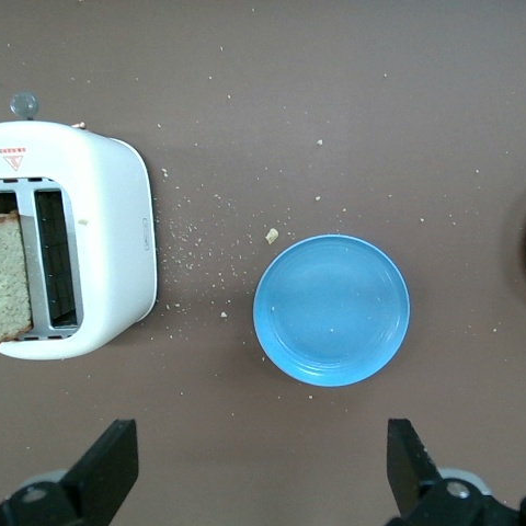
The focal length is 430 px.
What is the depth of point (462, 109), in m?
0.525
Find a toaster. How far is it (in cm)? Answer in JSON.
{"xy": [76, 185], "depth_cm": 37.4}
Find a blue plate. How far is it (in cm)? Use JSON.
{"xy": [332, 296], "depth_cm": 55.2}
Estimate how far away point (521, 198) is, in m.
0.543
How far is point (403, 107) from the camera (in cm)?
52.4
